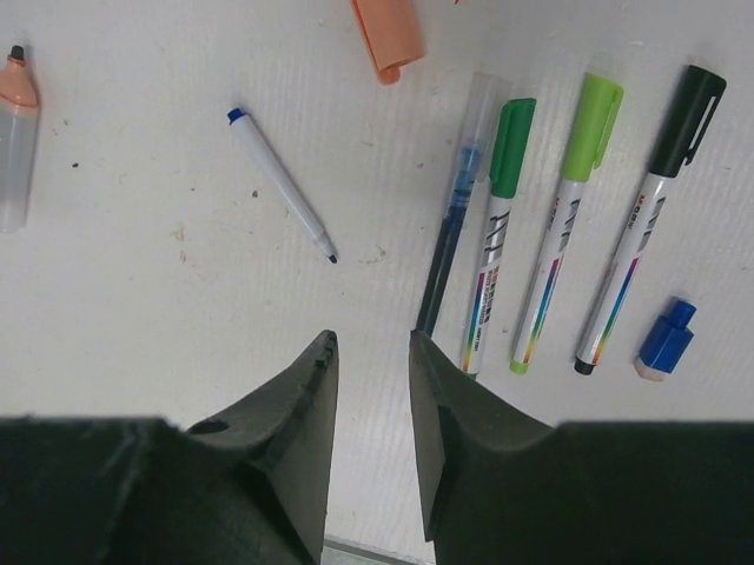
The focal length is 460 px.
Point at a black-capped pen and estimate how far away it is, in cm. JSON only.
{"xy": [646, 236], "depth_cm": 19.8}
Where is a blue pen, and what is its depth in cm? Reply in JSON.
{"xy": [451, 241], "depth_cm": 21.7}
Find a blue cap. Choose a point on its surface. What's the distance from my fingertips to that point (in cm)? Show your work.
Where the fingertips would meet: pixel (374, 340), depth: about 14.9 cm
Blue cap: pixel (666, 339), depth: about 21.0 cm
Forward = object depth - fingertip depth = 21.0 - 14.9 = 6.1 cm
Right of the fingertips: about 13.5 cm
Down from the fingertips: about 0.7 cm
Distance = sqrt(forward^2 + right^2 + down^2) = sqrt(6.1^2 + 13.5^2 + 0.7^2) = 14.8 cm
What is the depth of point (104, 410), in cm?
31.7
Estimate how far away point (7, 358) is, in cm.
31.7
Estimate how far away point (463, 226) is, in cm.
22.0
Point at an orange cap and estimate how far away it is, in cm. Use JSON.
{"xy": [389, 33], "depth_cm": 17.8}
